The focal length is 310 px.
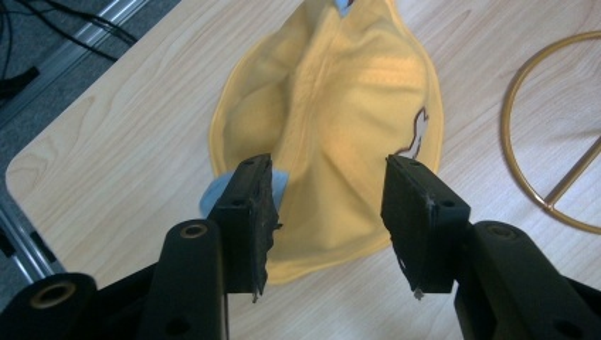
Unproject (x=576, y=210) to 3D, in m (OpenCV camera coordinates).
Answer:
(0.213, 0.031, 0.236)

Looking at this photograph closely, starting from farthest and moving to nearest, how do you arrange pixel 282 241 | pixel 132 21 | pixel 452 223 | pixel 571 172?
1. pixel 132 21
2. pixel 571 172
3. pixel 282 241
4. pixel 452 223

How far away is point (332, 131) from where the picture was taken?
0.514ft

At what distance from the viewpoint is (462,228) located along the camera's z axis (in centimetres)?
7.4

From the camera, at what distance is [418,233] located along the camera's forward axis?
0.081 metres

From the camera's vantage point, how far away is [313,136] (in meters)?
0.150

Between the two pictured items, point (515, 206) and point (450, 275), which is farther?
point (515, 206)

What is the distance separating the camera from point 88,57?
38.34 inches

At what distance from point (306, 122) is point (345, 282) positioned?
15.9cm

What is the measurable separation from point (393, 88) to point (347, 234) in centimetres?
8.5

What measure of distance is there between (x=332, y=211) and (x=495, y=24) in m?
0.221

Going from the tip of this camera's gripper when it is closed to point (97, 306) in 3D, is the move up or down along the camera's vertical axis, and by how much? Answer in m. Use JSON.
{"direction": "down", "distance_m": 0.019}

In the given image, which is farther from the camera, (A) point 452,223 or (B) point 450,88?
(B) point 450,88

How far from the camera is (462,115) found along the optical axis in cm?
25.1

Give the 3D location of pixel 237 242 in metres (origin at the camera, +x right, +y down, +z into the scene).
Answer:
(-0.016, 0.018, 0.078)

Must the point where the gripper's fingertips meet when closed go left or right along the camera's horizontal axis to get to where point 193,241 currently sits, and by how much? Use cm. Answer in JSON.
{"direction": "left", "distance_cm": 3.3}

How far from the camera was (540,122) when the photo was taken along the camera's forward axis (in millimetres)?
244

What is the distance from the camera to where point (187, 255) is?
0.210 ft

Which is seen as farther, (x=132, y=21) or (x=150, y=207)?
(x=132, y=21)

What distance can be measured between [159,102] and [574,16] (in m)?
0.358

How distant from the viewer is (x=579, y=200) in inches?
9.29

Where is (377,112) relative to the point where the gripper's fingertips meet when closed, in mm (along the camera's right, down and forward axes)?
(30, -37, 45)

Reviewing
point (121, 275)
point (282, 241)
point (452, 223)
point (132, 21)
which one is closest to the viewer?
point (452, 223)

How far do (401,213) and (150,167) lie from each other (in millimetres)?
246

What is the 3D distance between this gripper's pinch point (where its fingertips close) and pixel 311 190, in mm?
42

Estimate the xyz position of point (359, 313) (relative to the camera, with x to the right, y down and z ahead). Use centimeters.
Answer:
(4.7, 11.5, 24.6)

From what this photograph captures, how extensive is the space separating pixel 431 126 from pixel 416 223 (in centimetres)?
18.3
